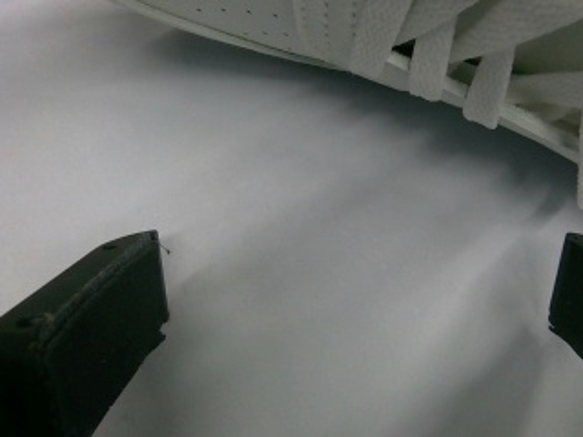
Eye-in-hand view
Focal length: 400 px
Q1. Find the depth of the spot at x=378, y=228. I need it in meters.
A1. 0.110

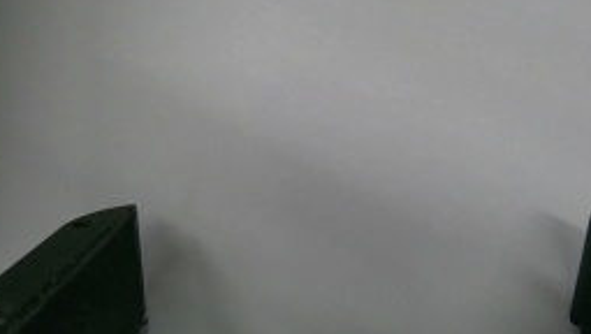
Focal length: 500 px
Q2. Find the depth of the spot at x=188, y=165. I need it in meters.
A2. 0.143

